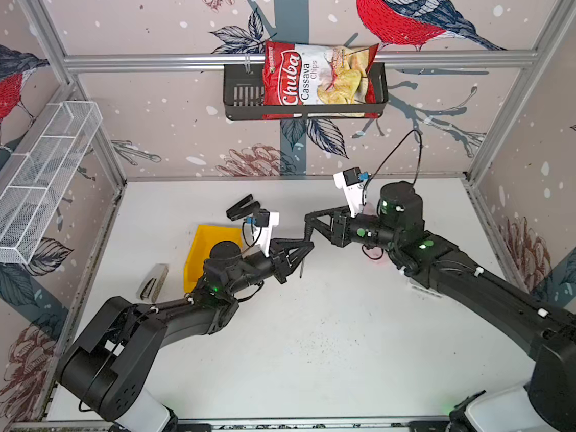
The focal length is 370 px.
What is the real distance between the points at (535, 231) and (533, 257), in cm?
7.0
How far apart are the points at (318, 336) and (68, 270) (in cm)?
68.5
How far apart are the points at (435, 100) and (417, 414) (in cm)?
81.3
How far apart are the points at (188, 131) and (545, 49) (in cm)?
97.4
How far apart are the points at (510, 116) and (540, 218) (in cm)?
30.8
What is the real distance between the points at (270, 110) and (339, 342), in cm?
58.4
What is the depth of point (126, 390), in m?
0.454
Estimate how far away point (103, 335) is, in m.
0.476
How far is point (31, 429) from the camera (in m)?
0.780
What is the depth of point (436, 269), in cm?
57.4
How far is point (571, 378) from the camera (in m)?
0.424
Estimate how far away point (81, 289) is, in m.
1.033
